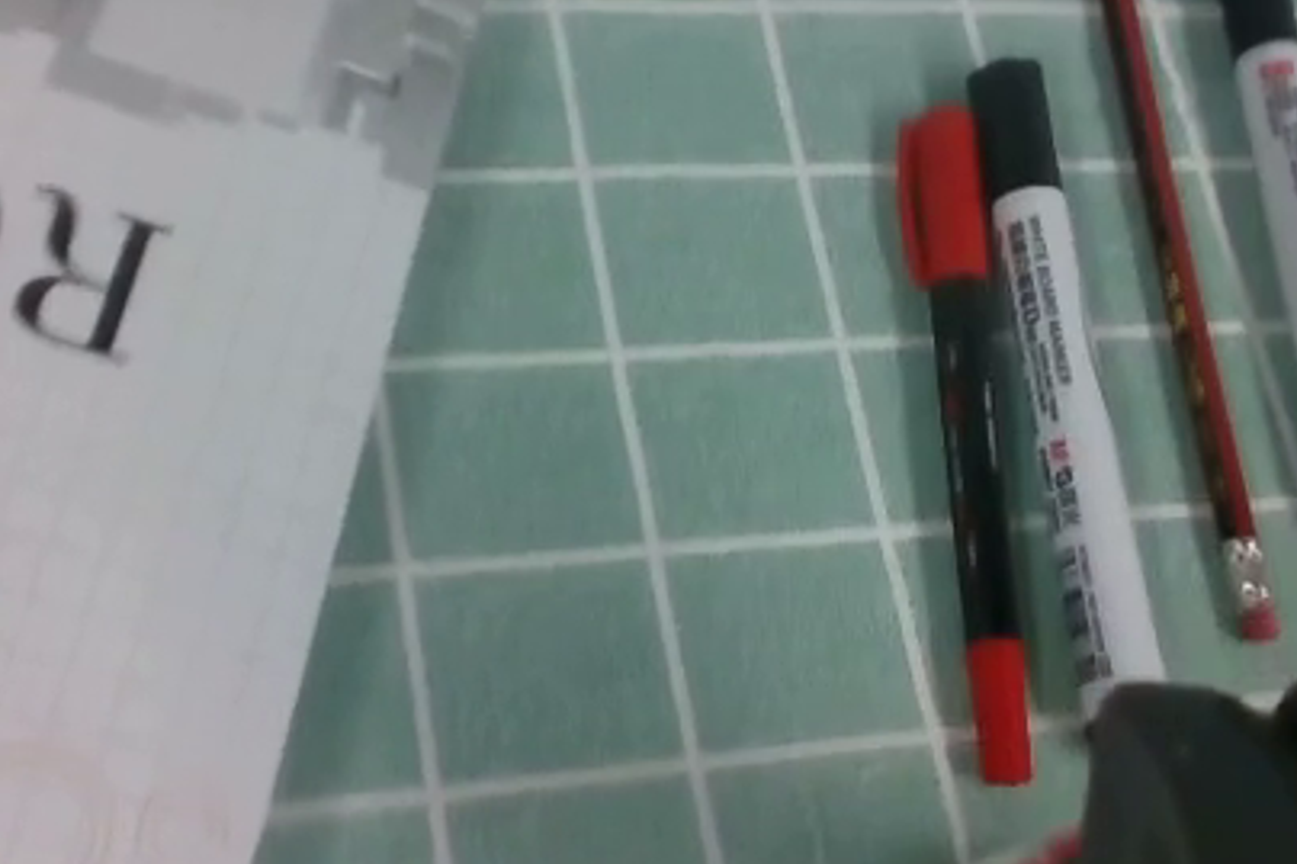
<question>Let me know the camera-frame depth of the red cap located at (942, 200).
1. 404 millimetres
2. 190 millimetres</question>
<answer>1. 404 millimetres</answer>
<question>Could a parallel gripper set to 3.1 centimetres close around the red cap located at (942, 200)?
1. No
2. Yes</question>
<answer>2. Yes</answer>
